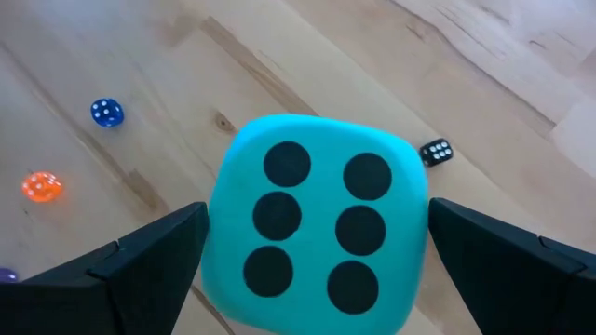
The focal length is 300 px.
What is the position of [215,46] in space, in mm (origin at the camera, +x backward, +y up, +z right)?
(-211, 83, -56)

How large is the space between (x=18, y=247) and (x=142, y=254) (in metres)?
0.187

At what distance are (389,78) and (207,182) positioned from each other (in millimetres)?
138

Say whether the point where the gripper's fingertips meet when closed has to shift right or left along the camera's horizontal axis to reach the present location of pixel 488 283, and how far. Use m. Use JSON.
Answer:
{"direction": "right", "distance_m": 0.040}

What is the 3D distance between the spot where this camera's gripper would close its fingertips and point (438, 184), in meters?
0.109

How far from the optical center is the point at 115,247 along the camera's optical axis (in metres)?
0.071

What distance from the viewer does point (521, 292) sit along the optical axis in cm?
7.0

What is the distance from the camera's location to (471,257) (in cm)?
8.6

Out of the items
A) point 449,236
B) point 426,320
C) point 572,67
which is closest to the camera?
point 449,236

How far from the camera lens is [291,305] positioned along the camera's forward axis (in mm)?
99

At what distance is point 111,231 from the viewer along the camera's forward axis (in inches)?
7.43

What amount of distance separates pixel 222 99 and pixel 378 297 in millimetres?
157

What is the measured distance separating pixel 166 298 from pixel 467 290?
85 millimetres

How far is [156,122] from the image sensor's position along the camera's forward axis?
20.1cm

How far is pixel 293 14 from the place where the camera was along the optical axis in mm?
213

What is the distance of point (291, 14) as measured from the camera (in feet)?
0.699

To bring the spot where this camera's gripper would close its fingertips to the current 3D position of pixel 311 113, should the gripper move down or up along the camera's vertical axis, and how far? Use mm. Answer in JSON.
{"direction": "up", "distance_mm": 53}

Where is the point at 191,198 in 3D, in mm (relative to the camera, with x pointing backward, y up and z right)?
(-191, -20, -66)

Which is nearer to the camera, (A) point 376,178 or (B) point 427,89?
(A) point 376,178

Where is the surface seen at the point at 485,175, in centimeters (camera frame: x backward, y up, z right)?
(-18.7, -0.6, 11.7)

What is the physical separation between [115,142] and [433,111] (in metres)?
0.210

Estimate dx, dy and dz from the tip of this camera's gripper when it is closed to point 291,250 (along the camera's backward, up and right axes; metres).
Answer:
(0.007, -0.010, -0.012)

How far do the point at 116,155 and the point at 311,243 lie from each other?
159mm

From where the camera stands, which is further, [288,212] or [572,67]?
[572,67]

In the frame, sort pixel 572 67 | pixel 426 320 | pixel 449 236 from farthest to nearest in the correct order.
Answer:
pixel 572 67, pixel 426 320, pixel 449 236

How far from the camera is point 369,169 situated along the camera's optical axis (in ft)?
0.346

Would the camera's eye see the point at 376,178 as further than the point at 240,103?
No
